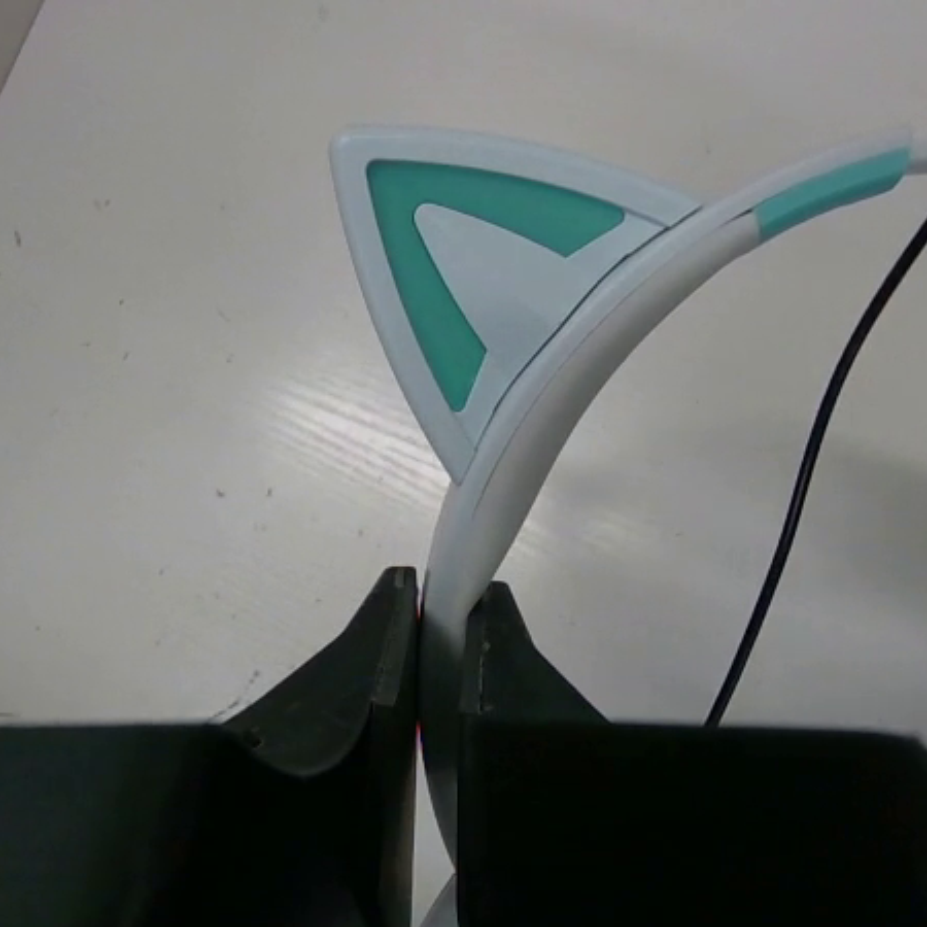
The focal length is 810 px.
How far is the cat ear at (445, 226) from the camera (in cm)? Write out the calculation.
Actual span: about 4.1 cm
Edges: (342, 135), (558, 326)
Span in the image = sqrt((558 - 342)^2 + (326 - 135)^2) = 288 px
Distance = focal length * actual span / span in the image = 810 * 4.1 / 288 = 11.5 cm
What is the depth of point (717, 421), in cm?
38.2
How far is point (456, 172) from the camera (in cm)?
11.6
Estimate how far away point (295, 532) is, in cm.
40.2
